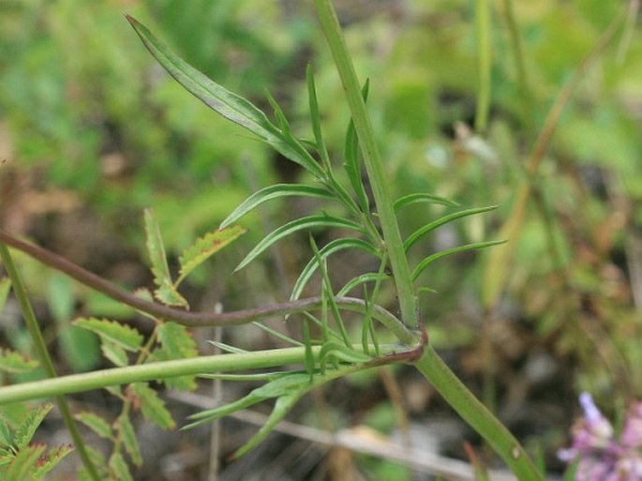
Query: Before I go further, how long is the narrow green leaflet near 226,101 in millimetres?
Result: 40 mm
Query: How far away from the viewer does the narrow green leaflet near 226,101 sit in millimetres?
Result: 220 mm
